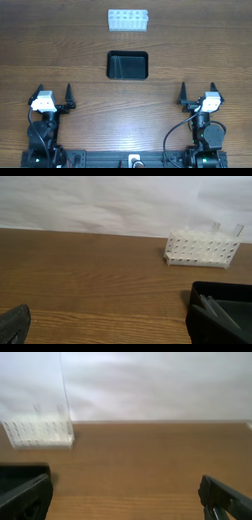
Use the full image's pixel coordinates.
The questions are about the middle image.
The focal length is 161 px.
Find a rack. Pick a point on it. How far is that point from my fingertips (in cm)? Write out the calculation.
Where the fingertips would meet: pixel (107, 314), depth ≈ 9.7 cm
Rack: pixel (202, 247), depth ≈ 43.5 cm
Ahead = object depth - fingertip depth = 43.5 - 9.7 = 33.8 cm
Right of the fingertips ≈ 25.8 cm
Down from the fingertips ≈ -5.8 cm
Total distance = √(ahead² + right² + down²) = √(33.8² + 25.8² + (-5.8)²) = 42.9 cm
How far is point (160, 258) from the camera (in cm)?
49.7
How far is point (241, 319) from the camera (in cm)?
30.4
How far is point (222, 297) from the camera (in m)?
0.340
